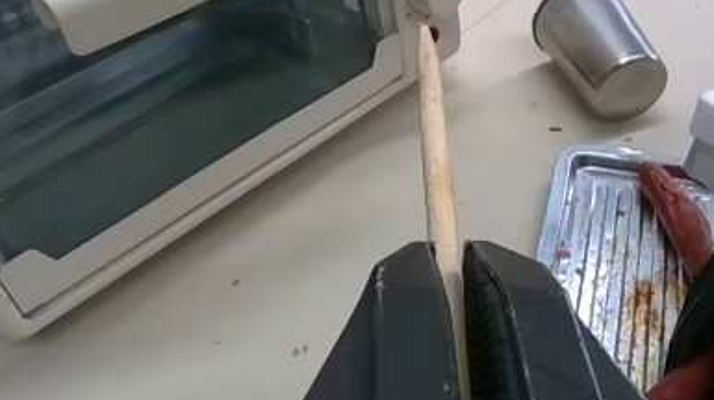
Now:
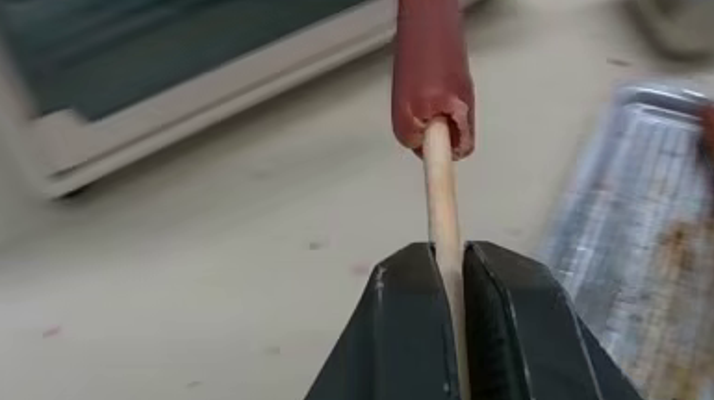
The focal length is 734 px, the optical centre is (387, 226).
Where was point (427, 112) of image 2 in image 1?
moved
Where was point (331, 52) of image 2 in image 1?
[283, 154]
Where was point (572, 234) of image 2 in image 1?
hidden
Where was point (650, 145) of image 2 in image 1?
[599, 207]
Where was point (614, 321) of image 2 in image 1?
hidden
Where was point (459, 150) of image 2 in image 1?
moved
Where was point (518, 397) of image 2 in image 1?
on the gripper
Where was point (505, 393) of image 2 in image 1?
on the gripper
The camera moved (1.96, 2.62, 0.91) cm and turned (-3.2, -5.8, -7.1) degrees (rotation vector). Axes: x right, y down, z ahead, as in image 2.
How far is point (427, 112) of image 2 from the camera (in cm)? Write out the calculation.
Match in image 1: it moved, so can't triangulate
Depth: about 11.9 cm
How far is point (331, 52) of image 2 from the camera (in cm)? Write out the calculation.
Match in image 1: (283, 154)
Lens distortion: small
With the camera's turn undone = (283, 154) rotated by (3.2, 5.8, 7.1) degrees = (370, 105)
Disparity in y = 105 - 52 = 53 px
Pixels from centre = 105 - 226 = -121 px
Depth = (focal length * move down - pixels from centre * move ahead) / disparity = (734 * 2.62 - (-121) * 0.91) / 53 = (1923.08 - (-110.11)) / 53 = 2033.19 / 53 = 38.4 cm
